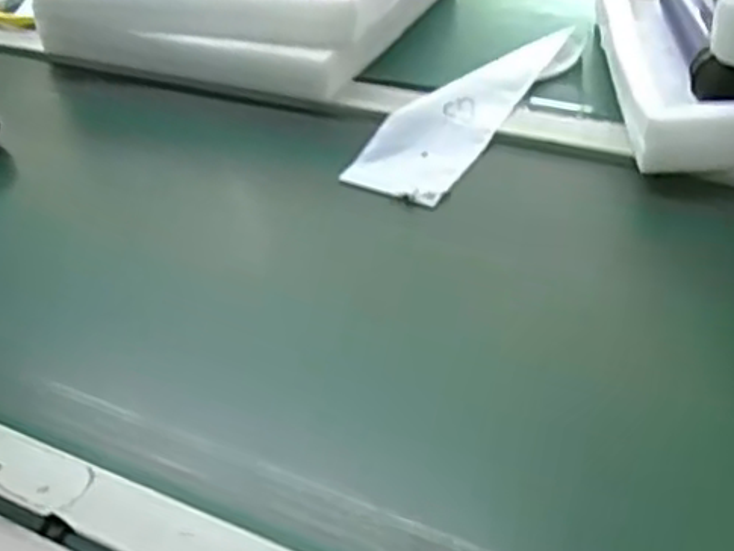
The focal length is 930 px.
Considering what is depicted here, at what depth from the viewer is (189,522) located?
0.511 metres

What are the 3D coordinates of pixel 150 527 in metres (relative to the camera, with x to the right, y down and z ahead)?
(-0.116, 0.135, 0.508)

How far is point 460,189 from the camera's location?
2.385 ft

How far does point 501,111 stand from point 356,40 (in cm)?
14.9

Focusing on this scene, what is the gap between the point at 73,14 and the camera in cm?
89.7

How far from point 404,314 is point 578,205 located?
6.35 inches

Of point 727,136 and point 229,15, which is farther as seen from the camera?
point 229,15

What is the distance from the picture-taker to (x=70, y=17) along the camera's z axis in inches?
35.33

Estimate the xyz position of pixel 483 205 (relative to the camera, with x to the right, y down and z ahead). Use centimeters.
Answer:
(9.1, -5.6, 72.9)

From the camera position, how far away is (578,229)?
73.9cm

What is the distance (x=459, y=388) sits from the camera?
0.765 metres

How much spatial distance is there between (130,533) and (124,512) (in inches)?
0.55

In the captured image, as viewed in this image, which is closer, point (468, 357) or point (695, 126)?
point (695, 126)

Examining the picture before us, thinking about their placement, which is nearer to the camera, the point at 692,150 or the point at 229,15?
the point at 692,150

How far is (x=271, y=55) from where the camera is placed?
0.821m

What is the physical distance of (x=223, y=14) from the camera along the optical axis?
83.3 cm

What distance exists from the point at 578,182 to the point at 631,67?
0.355 feet

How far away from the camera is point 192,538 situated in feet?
1.655

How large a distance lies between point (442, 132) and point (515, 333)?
17.7 centimetres

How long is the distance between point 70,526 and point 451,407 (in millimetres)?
347

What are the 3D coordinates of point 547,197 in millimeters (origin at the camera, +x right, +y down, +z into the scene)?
(141, -62, 730)
